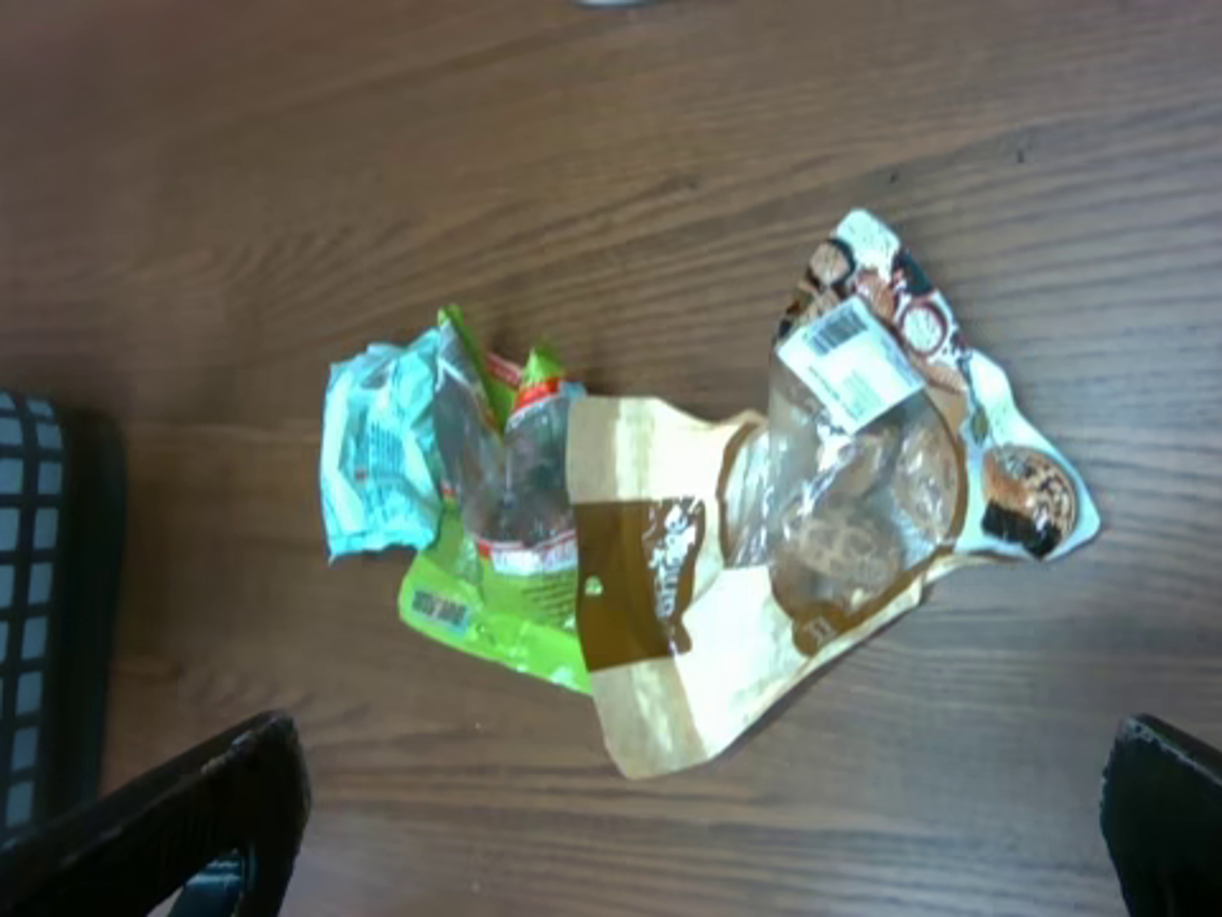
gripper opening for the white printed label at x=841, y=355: 0.036 m.
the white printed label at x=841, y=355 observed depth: 0.317 m.
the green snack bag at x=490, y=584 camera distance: 0.390 m.
